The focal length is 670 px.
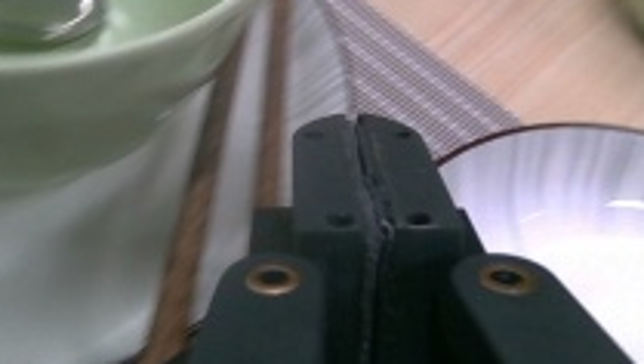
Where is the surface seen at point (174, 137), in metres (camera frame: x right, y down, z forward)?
(-0.043, -0.013, 0.191)

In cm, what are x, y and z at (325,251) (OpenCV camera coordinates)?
(0.0, 0.8, 7.9)

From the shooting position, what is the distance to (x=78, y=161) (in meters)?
0.133

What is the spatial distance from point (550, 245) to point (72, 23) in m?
0.144

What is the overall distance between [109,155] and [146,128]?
0.033 ft

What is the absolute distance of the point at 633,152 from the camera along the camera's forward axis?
184 mm

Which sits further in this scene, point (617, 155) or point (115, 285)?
point (617, 155)

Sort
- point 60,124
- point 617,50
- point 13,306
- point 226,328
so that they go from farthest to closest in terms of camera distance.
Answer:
1. point 617,50
2. point 13,306
3. point 60,124
4. point 226,328

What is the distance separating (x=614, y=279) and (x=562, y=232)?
1.9cm

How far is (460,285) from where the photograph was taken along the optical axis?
72 millimetres

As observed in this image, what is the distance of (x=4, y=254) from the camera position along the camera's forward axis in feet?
0.513

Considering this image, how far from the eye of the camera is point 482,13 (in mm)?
276

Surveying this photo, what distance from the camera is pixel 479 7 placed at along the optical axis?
27.7cm

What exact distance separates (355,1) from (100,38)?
0.108m

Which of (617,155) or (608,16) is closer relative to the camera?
(617,155)

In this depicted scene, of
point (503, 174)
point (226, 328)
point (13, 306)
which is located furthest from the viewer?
point (503, 174)

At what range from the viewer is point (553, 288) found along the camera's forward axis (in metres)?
0.071

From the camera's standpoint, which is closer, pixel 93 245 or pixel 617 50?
pixel 93 245

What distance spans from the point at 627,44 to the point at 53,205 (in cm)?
24.6

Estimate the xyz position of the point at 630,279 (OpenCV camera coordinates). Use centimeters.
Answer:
(8.3, 2.6, 18.8)

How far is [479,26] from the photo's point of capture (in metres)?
0.269

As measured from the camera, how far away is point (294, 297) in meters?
0.069

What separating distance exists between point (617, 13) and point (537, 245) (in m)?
0.176
